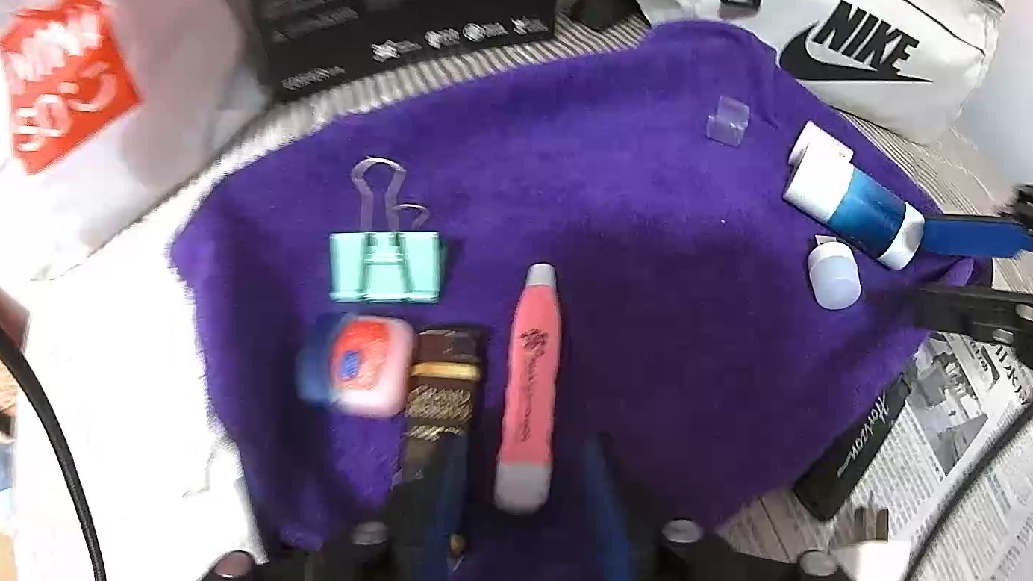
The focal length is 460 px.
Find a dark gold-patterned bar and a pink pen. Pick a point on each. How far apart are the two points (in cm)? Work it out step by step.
Dark gold-patterned bar: at (442, 386), depth: about 14.5 cm
Pink pen: at (530, 390), depth: about 14.3 cm
Offset across the image: about 2.8 cm
Depth offset = 14.5 - 14.3 = 0.2 cm
Distance = sqrt(offset across the image^2 + depth offset^2) = sqrt(2.8^2 + 0.2^2) = 2.8 cm
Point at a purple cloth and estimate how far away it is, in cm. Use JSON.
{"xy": [607, 199], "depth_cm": 20.1}
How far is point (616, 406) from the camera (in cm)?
15.2
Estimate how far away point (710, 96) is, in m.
0.242
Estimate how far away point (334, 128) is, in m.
0.182
